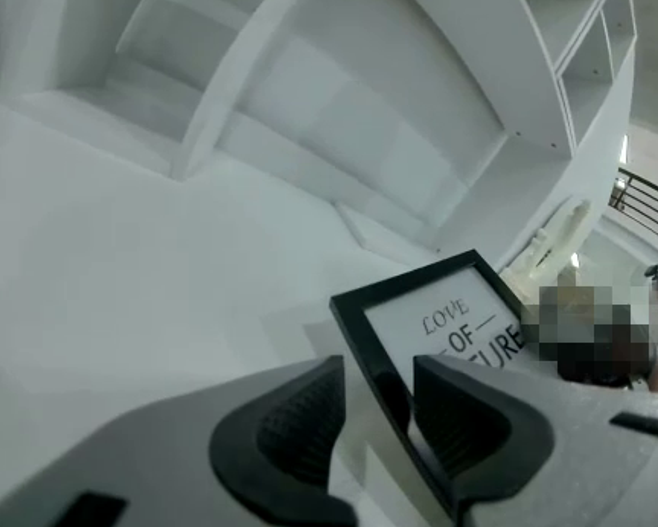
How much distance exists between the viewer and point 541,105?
0.320m

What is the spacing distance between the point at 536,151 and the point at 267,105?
74.9 cm

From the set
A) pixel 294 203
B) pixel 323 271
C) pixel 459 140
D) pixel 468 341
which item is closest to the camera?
pixel 468 341

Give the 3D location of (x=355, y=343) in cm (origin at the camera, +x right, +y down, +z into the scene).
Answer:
(1.5, 4.7, 13.3)

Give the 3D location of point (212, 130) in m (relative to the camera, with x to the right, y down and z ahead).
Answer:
(-0.170, -0.180, 0.289)

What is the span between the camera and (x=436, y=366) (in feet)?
0.294

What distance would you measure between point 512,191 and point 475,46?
1.371 feet

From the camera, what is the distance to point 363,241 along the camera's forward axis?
1.353ft

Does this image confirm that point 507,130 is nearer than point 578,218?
Yes

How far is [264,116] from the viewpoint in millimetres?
435

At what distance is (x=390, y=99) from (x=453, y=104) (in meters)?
0.195

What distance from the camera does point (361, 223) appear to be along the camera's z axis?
494mm

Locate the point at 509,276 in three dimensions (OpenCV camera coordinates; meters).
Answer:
(0.956, 0.085, 0.994)

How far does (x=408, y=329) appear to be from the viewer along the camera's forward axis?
0.140 m

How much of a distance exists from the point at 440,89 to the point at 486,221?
409mm

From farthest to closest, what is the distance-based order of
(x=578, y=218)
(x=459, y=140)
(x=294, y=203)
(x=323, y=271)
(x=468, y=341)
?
(x=578, y=218) → (x=459, y=140) → (x=294, y=203) → (x=323, y=271) → (x=468, y=341)

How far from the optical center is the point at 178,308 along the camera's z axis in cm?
13.5

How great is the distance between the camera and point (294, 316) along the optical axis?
18.7 centimetres

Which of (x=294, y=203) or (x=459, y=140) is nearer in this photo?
(x=294, y=203)

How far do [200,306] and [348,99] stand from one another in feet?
1.658

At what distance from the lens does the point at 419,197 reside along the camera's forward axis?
2.103 ft

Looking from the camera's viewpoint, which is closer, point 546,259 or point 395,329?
point 395,329

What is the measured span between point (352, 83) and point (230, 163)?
31.1 cm
